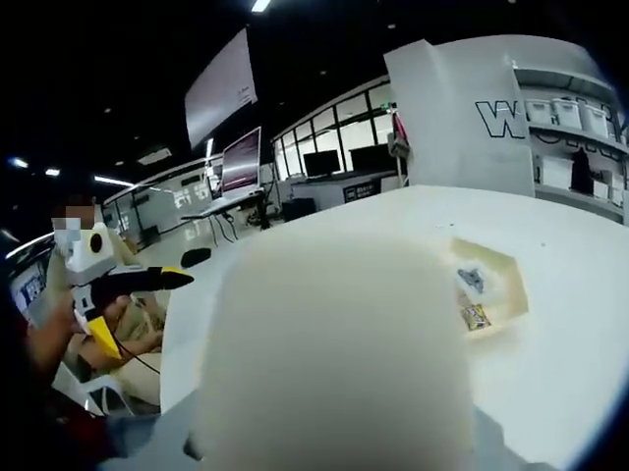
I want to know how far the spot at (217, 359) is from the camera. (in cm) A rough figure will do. It's roughly 18 centimetres from the lens.
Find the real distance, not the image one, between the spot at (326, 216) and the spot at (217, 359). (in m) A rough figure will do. Roughly 0.58 metres in a straight line.
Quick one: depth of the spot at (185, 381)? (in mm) It's roughly 150 millimetres from the lens.
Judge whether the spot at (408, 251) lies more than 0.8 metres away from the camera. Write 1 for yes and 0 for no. 0
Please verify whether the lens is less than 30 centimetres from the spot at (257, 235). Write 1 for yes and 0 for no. 0
